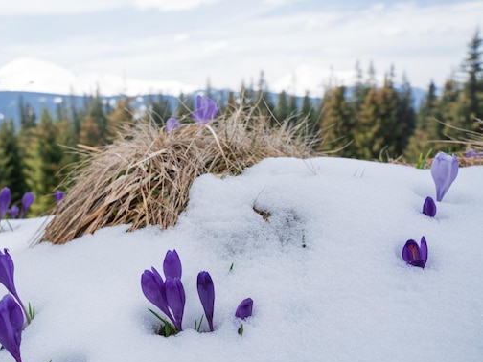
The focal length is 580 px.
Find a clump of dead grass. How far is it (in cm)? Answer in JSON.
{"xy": [167, 169], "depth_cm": 66.1}
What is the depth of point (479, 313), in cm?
43.6
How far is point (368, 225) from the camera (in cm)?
53.0
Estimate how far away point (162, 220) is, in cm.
60.3
